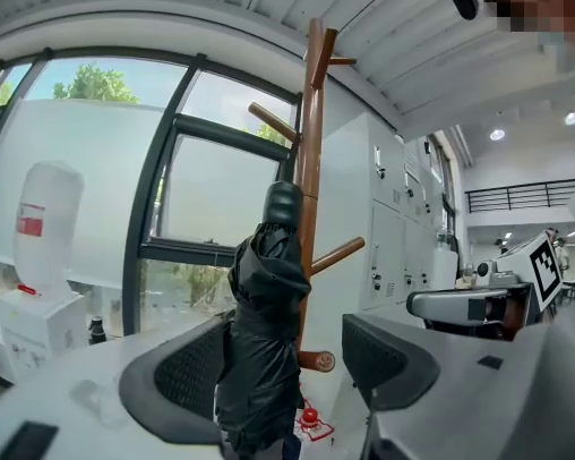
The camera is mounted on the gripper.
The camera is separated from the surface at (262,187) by 1.277 m.
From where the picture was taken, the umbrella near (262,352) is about 0.124 m away.
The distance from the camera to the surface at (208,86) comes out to 1.053 m.
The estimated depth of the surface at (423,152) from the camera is 2.237 m.
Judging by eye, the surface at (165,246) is 0.858 m from the camera.
